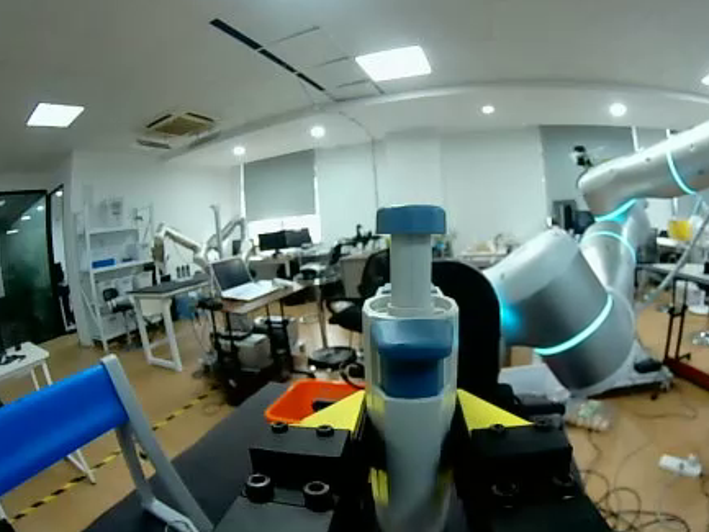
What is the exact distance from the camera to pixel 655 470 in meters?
0.893

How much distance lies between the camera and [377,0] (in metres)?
1.794

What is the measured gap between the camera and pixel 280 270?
5.670 metres

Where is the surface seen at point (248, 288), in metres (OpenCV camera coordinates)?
(-0.757, 0.161, 2.382)

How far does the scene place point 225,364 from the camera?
244.5 cm

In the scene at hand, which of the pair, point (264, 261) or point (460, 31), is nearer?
point (460, 31)

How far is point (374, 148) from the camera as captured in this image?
5.363 m

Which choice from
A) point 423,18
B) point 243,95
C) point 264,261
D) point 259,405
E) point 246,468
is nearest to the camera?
point 246,468

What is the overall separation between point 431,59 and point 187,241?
105.30 inches

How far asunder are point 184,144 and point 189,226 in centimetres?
138.4

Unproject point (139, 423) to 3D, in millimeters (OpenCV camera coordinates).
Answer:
(-257, 178, 319)

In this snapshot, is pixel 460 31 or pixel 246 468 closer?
pixel 246 468

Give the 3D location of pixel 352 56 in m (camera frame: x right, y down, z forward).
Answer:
(-0.076, -1.826, 2.651)

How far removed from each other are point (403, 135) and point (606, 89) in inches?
121.23

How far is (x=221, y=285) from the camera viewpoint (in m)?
2.274

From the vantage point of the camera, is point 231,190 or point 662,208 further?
point 231,190

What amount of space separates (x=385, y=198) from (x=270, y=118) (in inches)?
85.82

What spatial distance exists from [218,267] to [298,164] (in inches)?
153.16

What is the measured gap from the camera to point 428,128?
492.8cm

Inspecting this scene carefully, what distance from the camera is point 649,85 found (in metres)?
2.423

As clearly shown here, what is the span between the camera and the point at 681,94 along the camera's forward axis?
2.286 metres

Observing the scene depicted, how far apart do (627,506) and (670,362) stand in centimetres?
141.3

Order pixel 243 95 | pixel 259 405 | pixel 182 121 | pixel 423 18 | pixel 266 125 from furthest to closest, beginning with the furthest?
pixel 266 125
pixel 182 121
pixel 243 95
pixel 423 18
pixel 259 405
